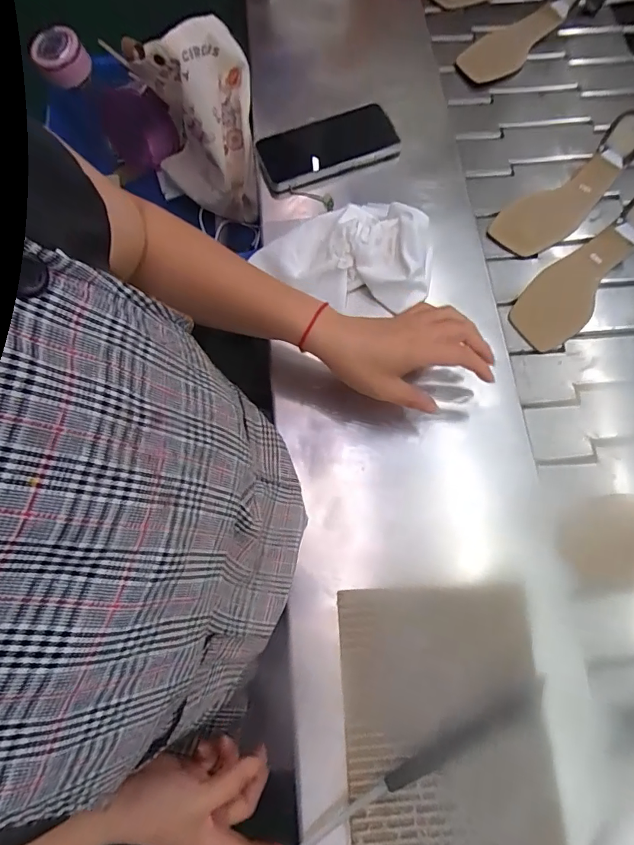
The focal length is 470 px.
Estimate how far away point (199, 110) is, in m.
0.530
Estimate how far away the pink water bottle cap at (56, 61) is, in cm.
59.6
